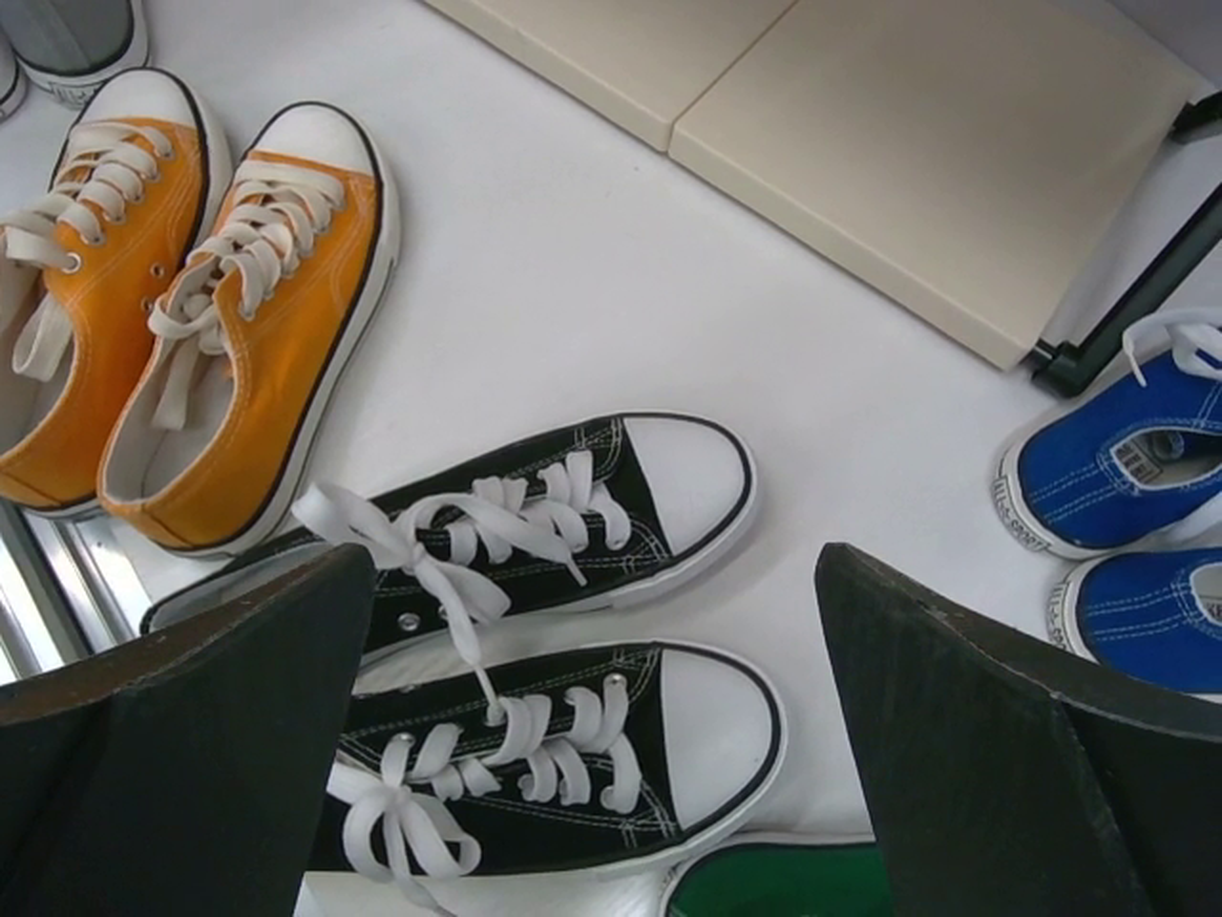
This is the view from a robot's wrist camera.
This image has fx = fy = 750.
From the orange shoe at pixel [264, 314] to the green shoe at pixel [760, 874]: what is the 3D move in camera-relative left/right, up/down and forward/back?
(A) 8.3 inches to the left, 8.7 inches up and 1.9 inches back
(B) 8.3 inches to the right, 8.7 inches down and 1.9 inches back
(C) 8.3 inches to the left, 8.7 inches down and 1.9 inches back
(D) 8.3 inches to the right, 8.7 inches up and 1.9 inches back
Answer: B
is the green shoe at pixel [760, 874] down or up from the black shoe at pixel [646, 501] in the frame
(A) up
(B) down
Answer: B
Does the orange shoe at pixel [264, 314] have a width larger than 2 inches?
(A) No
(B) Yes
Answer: B
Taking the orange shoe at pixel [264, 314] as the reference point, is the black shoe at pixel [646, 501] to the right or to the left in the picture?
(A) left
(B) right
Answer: B
